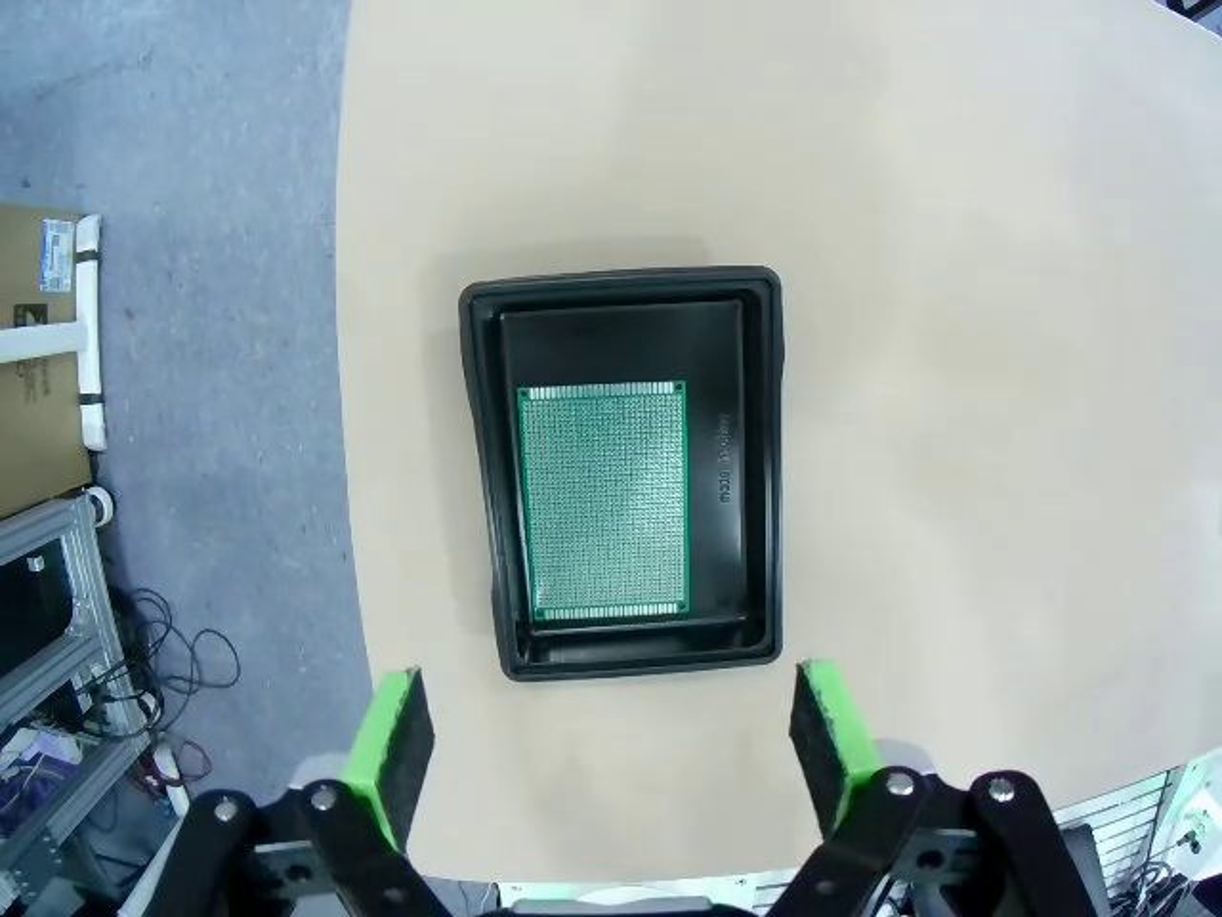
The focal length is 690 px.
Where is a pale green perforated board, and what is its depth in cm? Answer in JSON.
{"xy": [604, 447], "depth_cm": 32.6}
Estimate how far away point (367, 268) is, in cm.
30.5
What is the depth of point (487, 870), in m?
0.388
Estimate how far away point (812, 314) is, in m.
0.319
